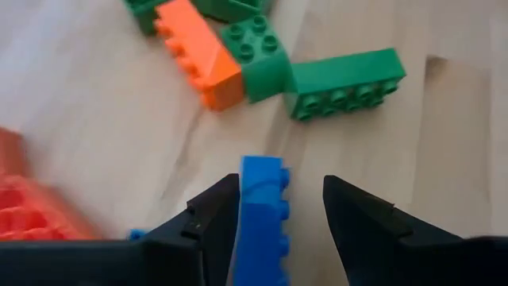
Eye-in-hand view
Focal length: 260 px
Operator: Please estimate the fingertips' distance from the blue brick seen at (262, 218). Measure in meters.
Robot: The separation between the fingertips and the blue brick seen at (262, 218) measures 0.017 m.
